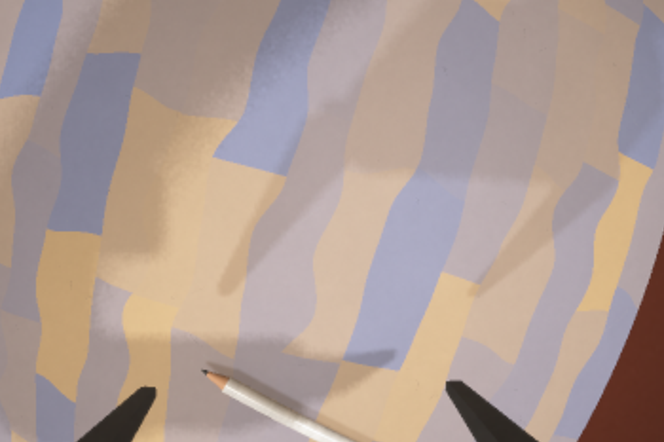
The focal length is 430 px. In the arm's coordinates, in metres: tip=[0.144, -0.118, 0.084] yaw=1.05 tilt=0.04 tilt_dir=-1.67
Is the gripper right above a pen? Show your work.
Pen: at (300, 422)
Spot straight below the gripper: (303, 345)
Offset right in the picture: about -0.001 m
Offset up in the picture: about -0.034 m
Picture right, in the arm's axes = (cos(yaw), sin(yaw)) = (cos(1.05), sin(1.05)) = (0.498, 0.867)
Picture up, in the arm's axes = (-sin(yaw), cos(yaw)) = (-0.867, 0.498)
Move = offset right * picture right + offset up * picture up = -0.001 * (0.498, 0.867) + (-0.034) * (-0.867, 0.498) = (0.029, -0.018) m
New position = tip + move = (0.144, -0.118) + (0.029, -0.018) = (0.173, -0.136) m
Length of the move = sqrt(0.029^2 + (-0.018)^2) = 0.034 m
Lined up (within 0.02 m)? 0.034 >= 0.02, so no
